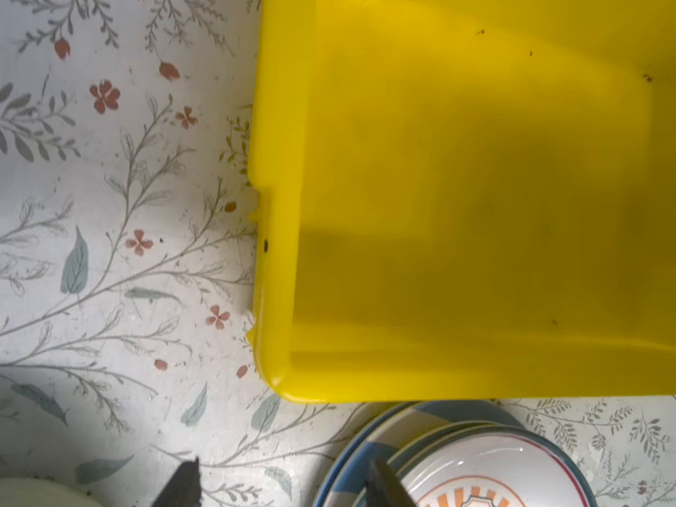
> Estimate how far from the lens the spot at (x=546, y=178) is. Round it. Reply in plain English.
0.32 metres or so.
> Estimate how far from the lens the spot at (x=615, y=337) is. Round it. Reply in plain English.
0.35 metres or so.
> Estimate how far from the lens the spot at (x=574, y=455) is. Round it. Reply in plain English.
0.34 metres or so.
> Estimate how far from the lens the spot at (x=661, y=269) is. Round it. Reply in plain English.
0.35 metres or so.
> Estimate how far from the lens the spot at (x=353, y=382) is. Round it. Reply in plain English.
0.15 metres or so.
